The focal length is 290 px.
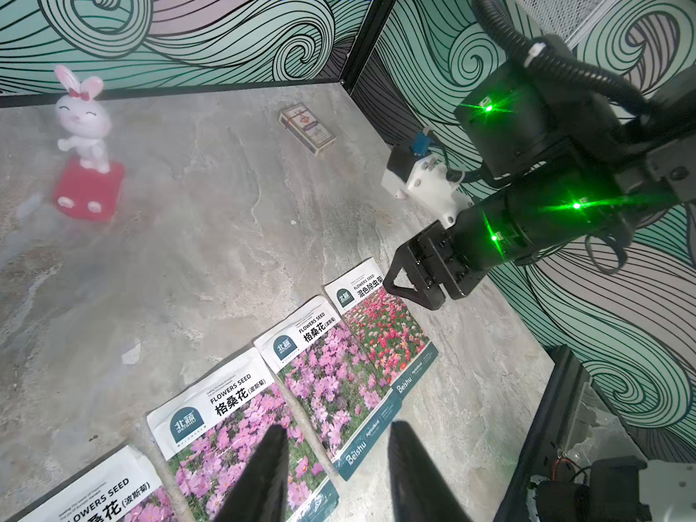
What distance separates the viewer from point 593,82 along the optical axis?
176 millimetres

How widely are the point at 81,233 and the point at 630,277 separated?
30.61 inches

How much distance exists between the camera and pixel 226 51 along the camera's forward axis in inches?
18.72

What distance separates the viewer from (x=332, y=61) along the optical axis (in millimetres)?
640

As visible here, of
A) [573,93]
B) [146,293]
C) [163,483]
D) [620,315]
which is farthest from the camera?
[620,315]

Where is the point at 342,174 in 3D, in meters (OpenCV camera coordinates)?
(-0.012, -0.144, 0.523)

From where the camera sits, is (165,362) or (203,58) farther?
(203,58)

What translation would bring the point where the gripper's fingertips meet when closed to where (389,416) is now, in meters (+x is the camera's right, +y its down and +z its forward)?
(0.054, 0.129, 0.267)

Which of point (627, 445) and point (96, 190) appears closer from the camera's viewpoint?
point (96, 190)

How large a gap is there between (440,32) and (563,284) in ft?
1.639

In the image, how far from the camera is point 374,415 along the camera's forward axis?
0.353 metres

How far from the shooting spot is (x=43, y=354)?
0.243 meters

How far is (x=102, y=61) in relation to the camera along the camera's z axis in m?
0.375

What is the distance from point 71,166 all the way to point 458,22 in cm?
61.7

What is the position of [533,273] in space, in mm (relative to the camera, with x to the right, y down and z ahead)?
(370, 25, 600)

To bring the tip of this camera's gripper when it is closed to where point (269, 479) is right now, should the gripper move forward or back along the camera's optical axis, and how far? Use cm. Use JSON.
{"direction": "back", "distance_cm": 2.6}

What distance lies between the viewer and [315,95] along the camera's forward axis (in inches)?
23.20

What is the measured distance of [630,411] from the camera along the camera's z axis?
57.4 centimetres

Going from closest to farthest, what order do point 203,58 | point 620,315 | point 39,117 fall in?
point 39,117 → point 203,58 → point 620,315

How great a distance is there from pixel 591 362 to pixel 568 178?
0.565 m

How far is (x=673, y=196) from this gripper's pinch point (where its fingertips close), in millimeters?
212

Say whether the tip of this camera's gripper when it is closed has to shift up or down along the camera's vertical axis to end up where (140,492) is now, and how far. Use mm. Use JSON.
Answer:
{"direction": "down", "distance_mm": 125}

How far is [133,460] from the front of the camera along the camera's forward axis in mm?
236

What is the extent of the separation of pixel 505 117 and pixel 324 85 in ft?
1.670

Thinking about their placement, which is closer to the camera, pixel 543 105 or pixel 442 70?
pixel 543 105

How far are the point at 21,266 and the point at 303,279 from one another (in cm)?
27.7

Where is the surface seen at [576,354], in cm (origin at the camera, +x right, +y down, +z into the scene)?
(45.9, 17.7, 60.2)
